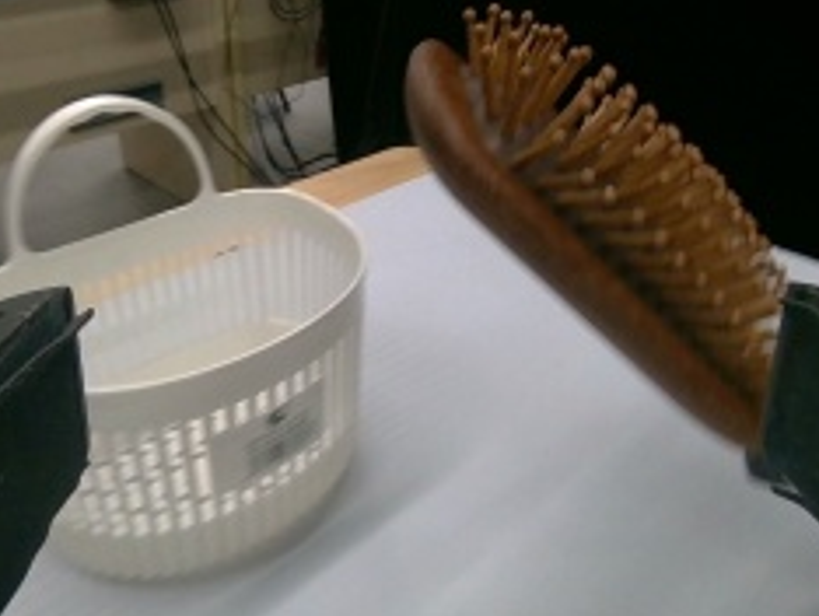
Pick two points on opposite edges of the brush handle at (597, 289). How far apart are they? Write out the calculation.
True size ≈ 11.9 cm
Endpoints: (406, 70), (729, 439)
Size in pixels = sqrt((729 - 406)^2 + (439 - 70)^2) = 490 px
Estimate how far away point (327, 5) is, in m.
1.435
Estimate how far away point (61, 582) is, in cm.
29.0
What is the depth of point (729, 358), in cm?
17.5
